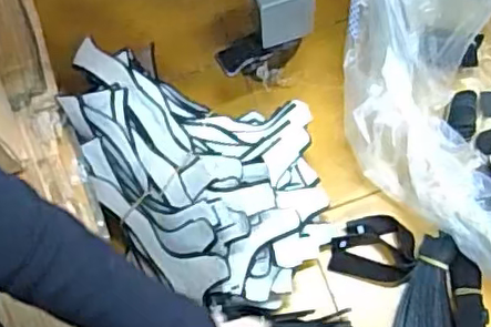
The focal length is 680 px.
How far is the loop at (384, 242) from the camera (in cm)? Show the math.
Edge pixels: (329, 250), (415, 250)
Actual size ≈ 8.7 cm
Size in pixels = 415 - 329 = 86 px
Distance = focal length · actual size / size in pixels = 680 · 8.7 / 86 = 68.8 cm
